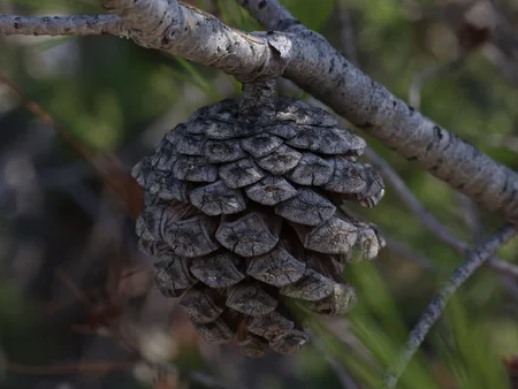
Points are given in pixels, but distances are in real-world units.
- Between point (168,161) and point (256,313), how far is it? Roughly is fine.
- about 5 cm
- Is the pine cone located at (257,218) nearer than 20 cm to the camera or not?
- no
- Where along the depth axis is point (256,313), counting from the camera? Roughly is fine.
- about 29 cm
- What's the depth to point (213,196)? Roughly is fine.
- about 28 cm
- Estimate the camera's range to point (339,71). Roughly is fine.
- about 30 cm
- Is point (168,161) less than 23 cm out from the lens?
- no
